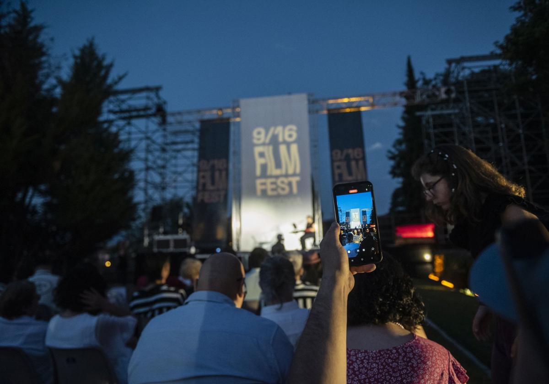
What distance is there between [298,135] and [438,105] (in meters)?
8.01

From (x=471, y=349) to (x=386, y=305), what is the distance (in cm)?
378

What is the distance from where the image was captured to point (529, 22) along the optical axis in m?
5.05

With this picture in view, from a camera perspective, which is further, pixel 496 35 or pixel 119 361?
pixel 496 35

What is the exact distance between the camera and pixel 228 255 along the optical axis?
1.59 metres

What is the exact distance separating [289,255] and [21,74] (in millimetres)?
10796

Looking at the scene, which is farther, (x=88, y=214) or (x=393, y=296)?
(x=88, y=214)

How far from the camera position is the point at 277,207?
1051cm

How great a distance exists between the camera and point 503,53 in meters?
7.71

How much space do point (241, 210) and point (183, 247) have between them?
11.5 ft

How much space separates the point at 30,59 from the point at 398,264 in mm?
13408

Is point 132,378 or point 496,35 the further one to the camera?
point 496,35

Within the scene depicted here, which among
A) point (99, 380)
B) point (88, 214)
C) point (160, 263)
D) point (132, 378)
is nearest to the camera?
point (132, 378)

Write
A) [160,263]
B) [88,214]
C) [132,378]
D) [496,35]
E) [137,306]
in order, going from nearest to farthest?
[132,378], [137,306], [160,263], [496,35], [88,214]

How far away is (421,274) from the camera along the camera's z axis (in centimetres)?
960

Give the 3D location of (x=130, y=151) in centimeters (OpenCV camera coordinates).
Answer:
(-524, -149, 1327)

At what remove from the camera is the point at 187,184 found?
18.3 metres

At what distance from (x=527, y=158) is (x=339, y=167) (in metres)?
7.59

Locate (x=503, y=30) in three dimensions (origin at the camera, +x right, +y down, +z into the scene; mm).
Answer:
(5093, -3594, 8117)

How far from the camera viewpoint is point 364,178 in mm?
10930

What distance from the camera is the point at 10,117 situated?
9445 millimetres

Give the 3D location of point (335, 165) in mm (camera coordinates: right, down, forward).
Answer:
(1854, -798, 11055)

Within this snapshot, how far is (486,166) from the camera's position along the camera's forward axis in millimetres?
1648
